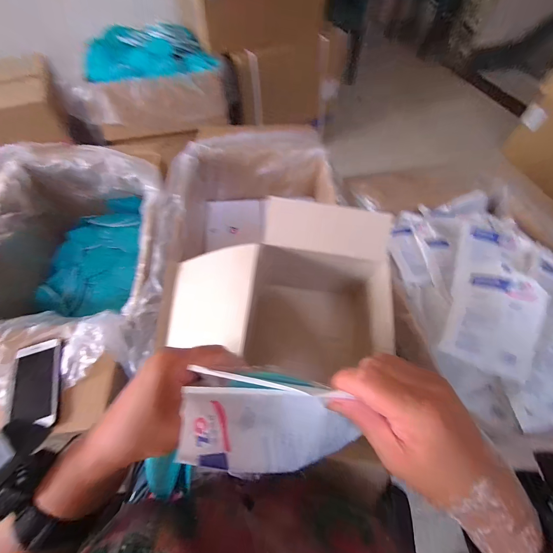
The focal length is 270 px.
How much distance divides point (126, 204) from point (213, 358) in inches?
33.50

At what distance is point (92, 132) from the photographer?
4.031 feet

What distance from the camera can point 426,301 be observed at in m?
0.587

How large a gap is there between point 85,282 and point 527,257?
1.099m

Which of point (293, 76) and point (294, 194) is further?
point (293, 76)

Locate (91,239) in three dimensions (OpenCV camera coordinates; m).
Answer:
(-0.578, -0.115, 0.841)

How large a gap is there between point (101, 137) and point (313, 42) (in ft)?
3.584

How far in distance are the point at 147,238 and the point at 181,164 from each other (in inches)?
10.52

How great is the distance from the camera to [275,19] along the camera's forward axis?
1.189m

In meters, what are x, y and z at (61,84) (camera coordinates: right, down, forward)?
(-0.848, -0.758, 1.063)

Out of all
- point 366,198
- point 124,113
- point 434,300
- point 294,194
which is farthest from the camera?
point 124,113

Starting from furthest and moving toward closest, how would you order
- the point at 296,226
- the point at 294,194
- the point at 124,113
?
the point at 124,113 → the point at 294,194 → the point at 296,226

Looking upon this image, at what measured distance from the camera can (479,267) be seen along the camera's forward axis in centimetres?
51.6

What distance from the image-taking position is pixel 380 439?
0.193m

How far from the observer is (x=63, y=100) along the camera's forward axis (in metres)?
1.106

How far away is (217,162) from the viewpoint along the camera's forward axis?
0.845 metres

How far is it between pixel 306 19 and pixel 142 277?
1.381 metres

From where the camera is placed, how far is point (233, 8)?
3.653 ft

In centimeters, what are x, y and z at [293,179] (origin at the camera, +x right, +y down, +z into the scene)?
(5.9, -34.4, 95.4)

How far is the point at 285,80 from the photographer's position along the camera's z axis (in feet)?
4.497

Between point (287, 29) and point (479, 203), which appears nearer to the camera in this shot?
point (479, 203)

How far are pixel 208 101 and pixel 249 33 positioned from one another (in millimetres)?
347

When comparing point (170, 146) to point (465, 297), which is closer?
point (465, 297)
